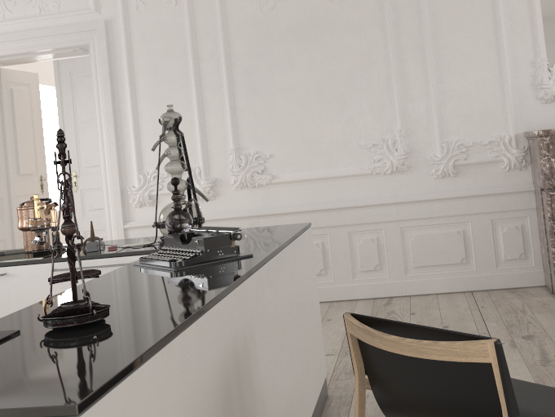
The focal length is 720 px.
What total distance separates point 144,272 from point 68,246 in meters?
0.64

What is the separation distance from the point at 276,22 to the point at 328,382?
3212mm

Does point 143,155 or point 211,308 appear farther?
point 143,155

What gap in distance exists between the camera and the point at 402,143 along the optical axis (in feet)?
19.3

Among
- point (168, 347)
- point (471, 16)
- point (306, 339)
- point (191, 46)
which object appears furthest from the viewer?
point (191, 46)

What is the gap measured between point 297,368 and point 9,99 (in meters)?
5.37

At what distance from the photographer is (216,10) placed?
6088 millimetres

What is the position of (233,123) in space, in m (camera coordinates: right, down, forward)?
(-0.38, -0.72, 6.14)

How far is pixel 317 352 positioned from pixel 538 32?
348 cm

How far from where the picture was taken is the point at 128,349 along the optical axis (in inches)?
58.3

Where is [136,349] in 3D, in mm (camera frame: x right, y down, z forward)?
(-277, 275, 1472)

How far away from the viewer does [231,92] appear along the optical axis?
6123 mm

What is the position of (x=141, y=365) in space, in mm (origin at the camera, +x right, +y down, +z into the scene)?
(-260, 297, 1434)

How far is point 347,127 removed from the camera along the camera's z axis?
5981mm

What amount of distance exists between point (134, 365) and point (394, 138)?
477cm

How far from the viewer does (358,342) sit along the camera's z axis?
2.12 meters

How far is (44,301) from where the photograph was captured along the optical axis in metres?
2.18

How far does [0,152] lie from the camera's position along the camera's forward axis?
712 centimetres

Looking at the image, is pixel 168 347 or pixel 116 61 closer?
pixel 168 347

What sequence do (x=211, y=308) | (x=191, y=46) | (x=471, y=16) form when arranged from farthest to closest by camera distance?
(x=191, y=46) > (x=471, y=16) > (x=211, y=308)

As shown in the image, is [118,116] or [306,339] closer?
[306,339]

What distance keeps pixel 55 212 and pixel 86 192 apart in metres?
3.48

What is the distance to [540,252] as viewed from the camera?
578cm
